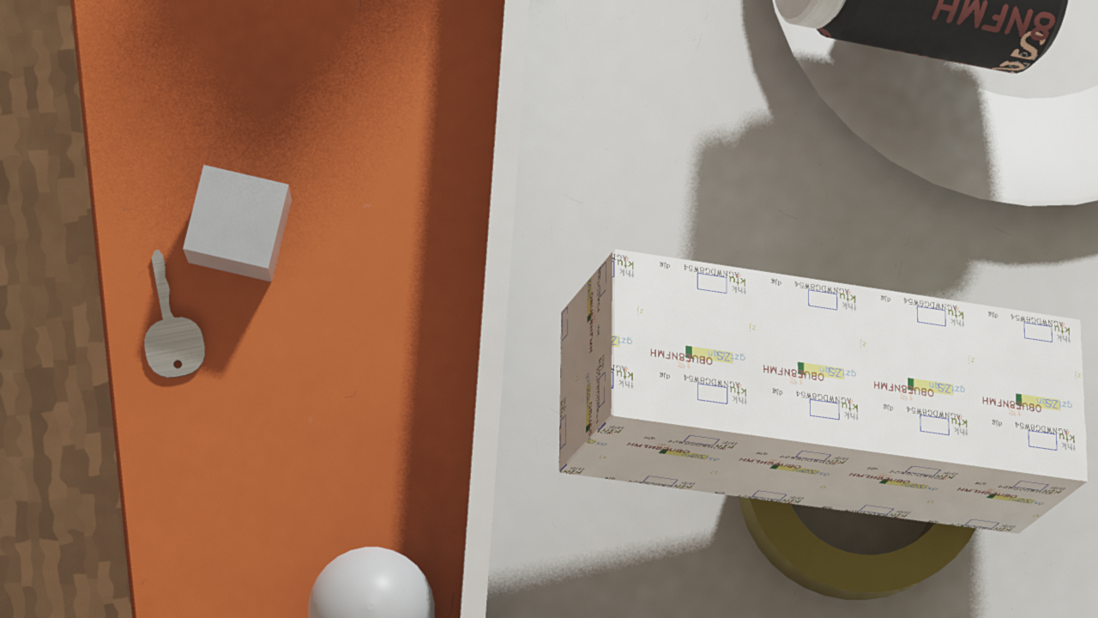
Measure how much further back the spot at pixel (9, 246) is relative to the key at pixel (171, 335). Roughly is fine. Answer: 0.6 metres
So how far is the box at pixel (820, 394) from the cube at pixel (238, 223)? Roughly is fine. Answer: 0.3 metres
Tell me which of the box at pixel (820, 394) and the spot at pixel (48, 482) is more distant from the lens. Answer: the spot at pixel (48, 482)
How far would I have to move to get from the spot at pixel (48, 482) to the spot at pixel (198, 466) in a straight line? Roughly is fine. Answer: 0.6 metres
